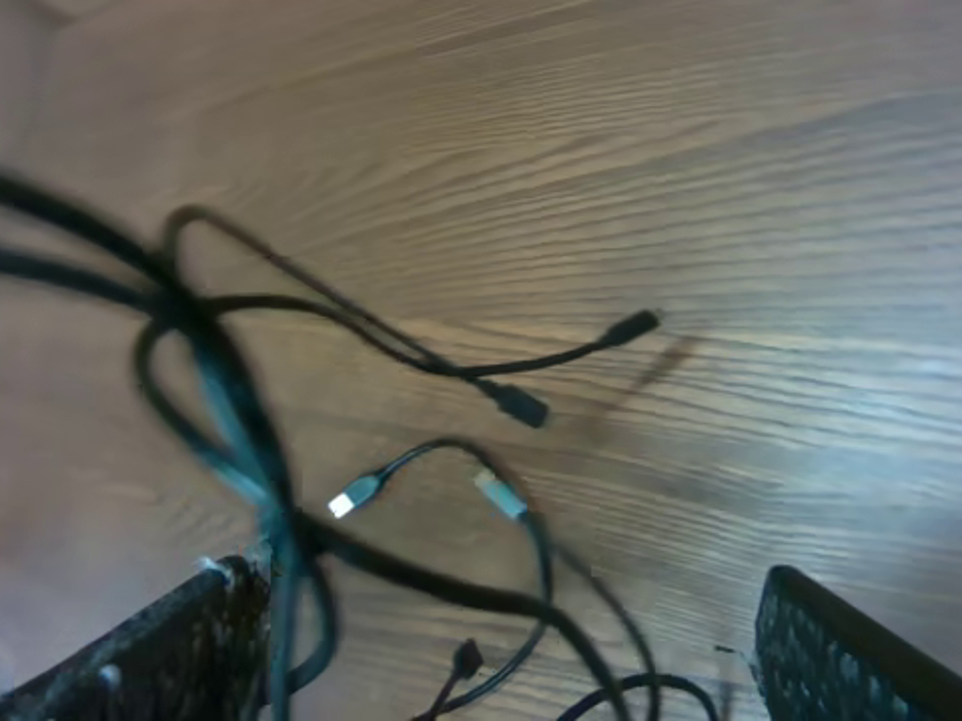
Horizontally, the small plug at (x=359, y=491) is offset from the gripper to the left.
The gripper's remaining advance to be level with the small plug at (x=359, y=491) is 0.29 m.
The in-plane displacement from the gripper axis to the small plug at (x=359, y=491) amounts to 0.11 m left and 0.20 m down.
